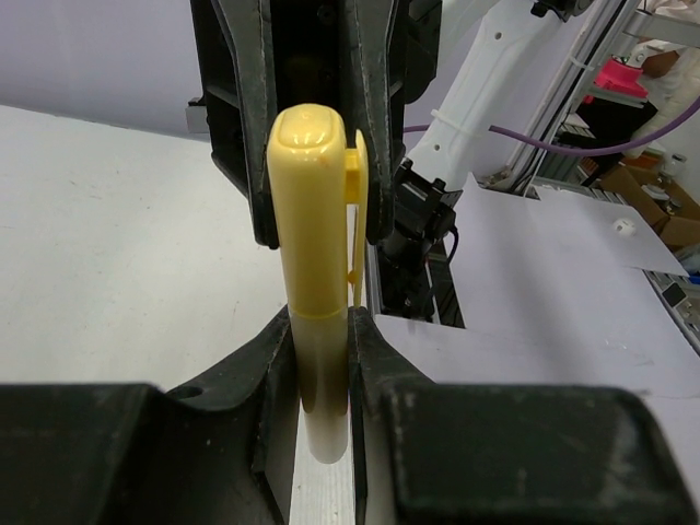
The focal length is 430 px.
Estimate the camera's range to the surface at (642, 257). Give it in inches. The camera is 30.2 inches from the surface at (642, 257).
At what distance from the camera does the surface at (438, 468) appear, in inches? Roughly 1.2 inches from the viewpoint.
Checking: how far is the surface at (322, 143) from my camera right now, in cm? Approximately 7.3 centimetres.
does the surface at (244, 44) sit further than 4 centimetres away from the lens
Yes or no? yes
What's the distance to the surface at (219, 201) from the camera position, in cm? It's 61.9 centimetres away.
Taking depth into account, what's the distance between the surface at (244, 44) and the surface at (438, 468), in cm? Somewhere around 9.8 centimetres.
